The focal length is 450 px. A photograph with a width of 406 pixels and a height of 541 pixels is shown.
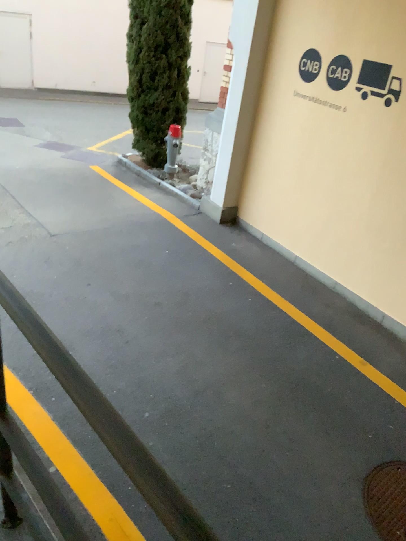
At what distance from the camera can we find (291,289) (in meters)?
4.69

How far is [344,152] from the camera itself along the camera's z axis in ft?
14.8

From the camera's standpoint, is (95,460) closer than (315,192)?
Yes

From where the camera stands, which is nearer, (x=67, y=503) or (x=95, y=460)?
(x=67, y=503)

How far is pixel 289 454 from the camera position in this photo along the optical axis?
290cm

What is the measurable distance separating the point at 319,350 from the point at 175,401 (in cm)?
142

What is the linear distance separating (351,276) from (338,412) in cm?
179

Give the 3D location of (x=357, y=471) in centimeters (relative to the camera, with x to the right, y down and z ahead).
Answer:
(98, 131, 286)

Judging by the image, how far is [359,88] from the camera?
424 centimetres

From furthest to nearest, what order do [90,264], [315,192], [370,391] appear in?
[315,192] → [90,264] → [370,391]

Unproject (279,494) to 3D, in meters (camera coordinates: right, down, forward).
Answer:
(0.45, 1.34, 2.64)

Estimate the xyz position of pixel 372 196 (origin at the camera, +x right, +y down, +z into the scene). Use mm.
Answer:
(1626, -652, 4320)

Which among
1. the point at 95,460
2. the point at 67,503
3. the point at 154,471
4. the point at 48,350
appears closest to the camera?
the point at 154,471

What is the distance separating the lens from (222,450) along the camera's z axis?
285 cm

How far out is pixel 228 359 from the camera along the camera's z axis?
143 inches

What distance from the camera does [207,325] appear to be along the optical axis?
3.98m

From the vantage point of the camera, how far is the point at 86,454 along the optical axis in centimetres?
258

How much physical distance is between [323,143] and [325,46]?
3.12 feet

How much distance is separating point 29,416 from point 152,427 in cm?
187

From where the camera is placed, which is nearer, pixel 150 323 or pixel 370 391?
pixel 370 391

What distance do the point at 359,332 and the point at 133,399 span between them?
2.26m

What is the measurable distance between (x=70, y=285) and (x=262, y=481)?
2456mm

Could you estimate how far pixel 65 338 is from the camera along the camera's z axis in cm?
352
